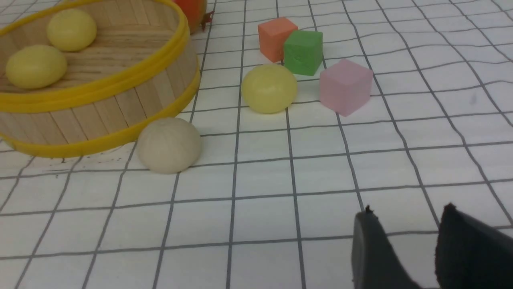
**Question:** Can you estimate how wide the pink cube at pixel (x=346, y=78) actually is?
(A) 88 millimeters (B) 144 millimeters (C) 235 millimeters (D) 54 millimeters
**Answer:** (D) 54 millimeters

